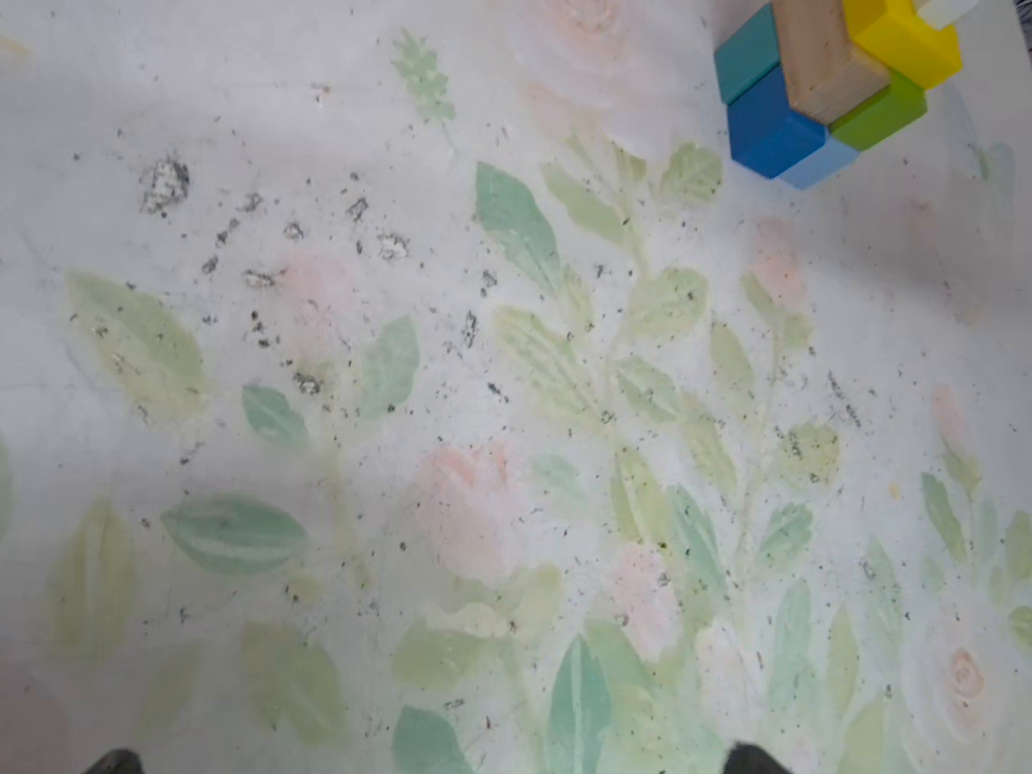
The glossy yellow brick near <912, 47> is at a depth of 10.0 in.
The distance from the camera to the dark blue cube near <778, 135> is 11.3 in.
The direct distance between the green brick near <895, 106> and the dark blue cube near <778, 135> works out to 1.9 in.
The span of the dark blue cube near <778, 135> along its longest direction is 1.7 in.
